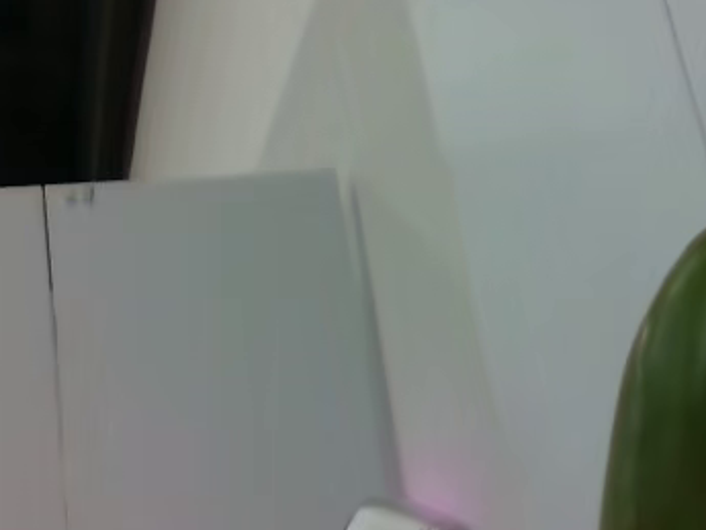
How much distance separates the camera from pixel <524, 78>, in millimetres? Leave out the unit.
1011
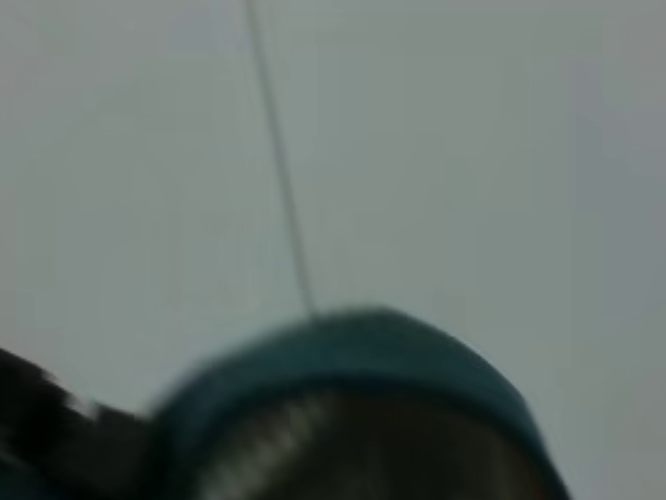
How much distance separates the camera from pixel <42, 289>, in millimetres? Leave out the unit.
888
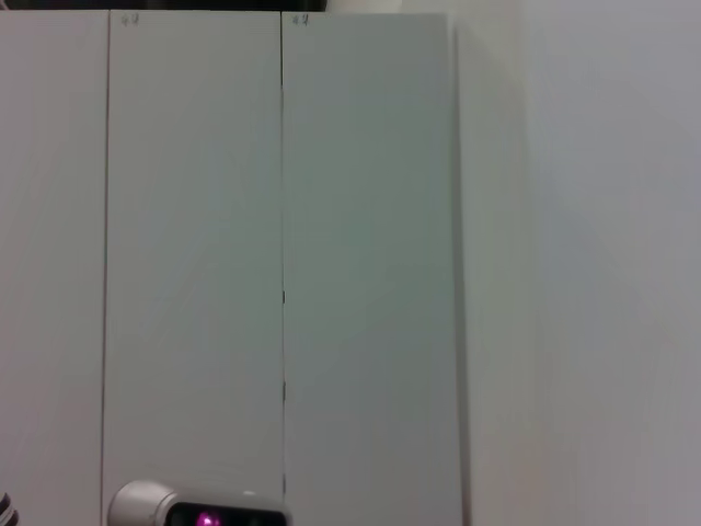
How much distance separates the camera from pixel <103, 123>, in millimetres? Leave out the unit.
1459
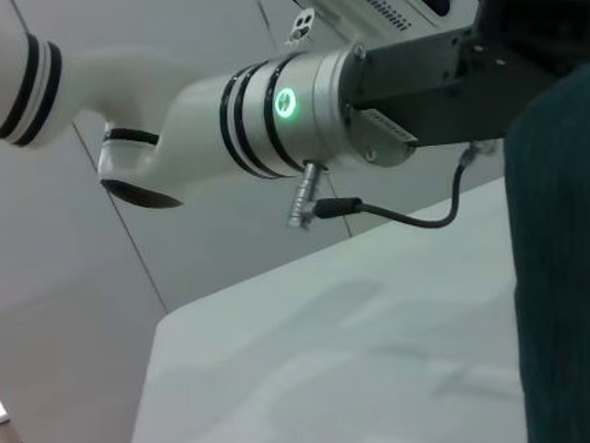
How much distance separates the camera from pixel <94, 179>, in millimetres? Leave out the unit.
1559
